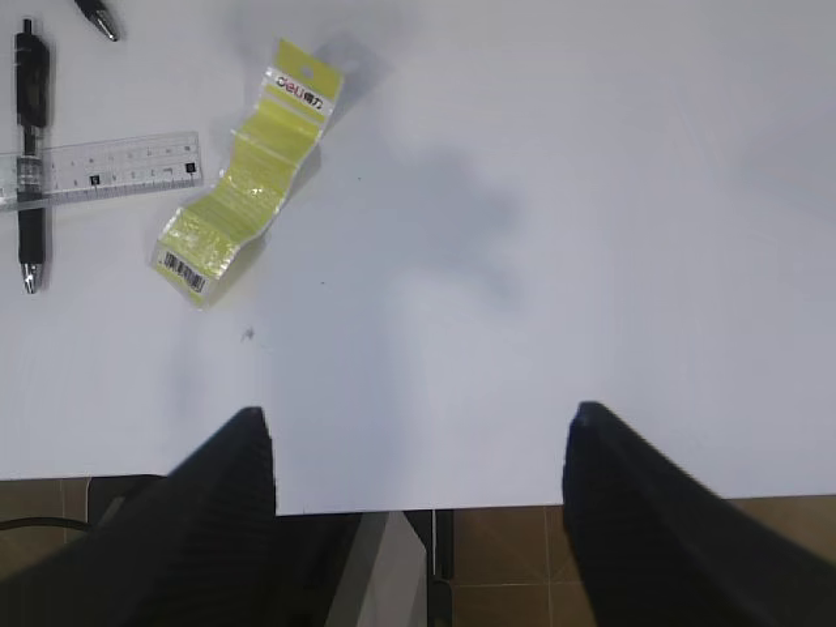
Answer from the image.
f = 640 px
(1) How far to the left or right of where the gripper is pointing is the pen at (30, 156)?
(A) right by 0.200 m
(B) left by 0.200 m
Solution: (B)
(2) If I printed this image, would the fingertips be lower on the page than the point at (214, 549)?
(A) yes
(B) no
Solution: (B)
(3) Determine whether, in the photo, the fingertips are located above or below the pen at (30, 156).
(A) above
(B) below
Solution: (B)
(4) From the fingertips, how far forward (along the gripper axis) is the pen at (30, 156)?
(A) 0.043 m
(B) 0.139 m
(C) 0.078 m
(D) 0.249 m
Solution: (D)
